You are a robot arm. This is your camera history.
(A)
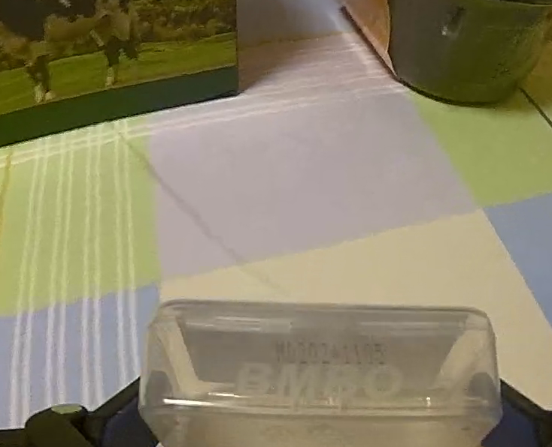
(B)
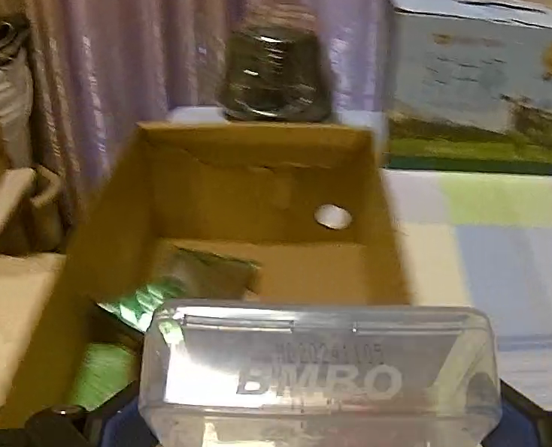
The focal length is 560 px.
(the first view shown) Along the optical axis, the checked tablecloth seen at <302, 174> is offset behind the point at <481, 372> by 0.147 meters.
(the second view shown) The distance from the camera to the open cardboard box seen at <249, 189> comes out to 0.512 meters.
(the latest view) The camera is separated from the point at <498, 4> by 0.597 meters.
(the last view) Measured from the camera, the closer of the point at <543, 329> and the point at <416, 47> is the point at <543, 329>.
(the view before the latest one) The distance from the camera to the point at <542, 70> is 0.325 meters.
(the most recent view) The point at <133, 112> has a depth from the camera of 1.679 meters.
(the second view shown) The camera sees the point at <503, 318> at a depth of 0.459 meters.
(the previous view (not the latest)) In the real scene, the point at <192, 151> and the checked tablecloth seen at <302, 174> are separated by 0.055 meters, point to point.
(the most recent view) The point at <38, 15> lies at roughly 1.434 meters from the camera.
